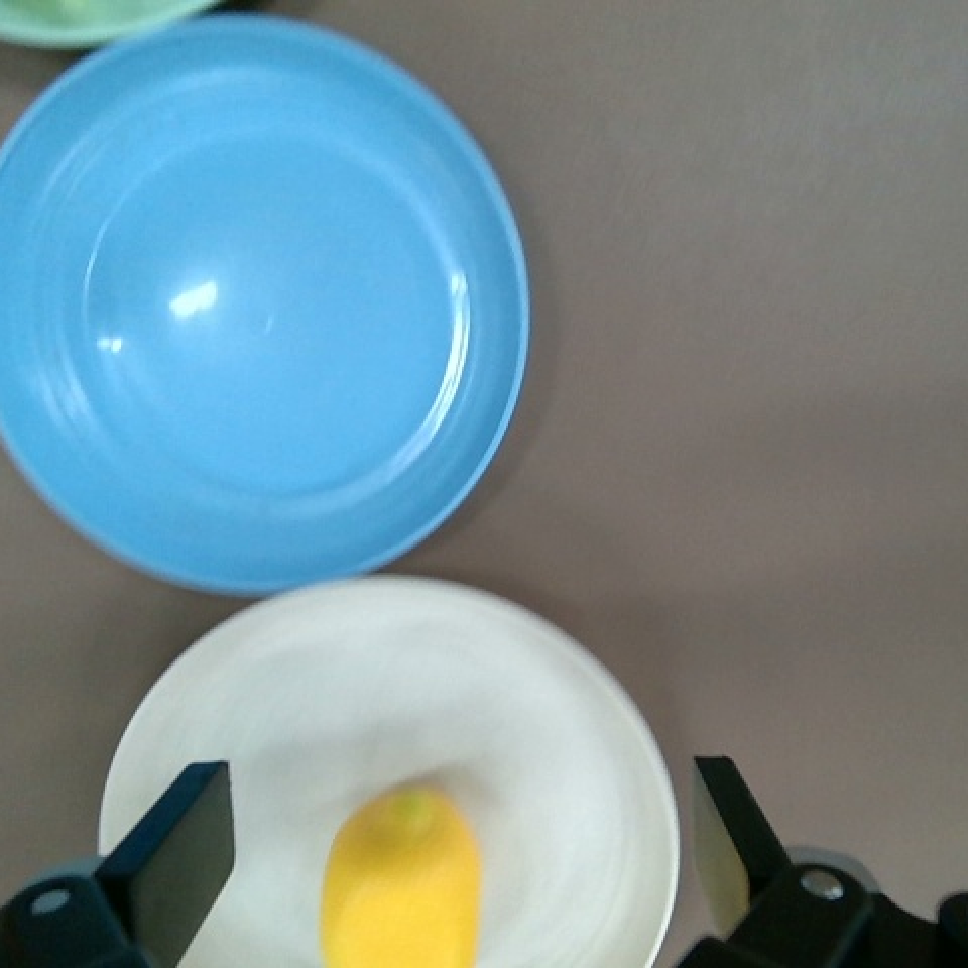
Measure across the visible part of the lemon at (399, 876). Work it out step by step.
Actual size ≈ 5.5 cm
Opposite edges: (325, 876), (480, 876)
Size in the image = 480 - 325 = 155 px
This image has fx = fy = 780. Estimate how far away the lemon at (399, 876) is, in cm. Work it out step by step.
Depth = focal length × actual size / size in the image = 780 × 5.5 / 155 = 27.7 cm
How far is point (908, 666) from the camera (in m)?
0.32
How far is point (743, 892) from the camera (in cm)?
11.6
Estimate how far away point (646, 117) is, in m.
0.29
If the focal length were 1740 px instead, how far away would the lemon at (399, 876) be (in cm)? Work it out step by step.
Depth = focal length × actual size / size in the image = 1740 × 5.5 / 155 = 61.7 cm
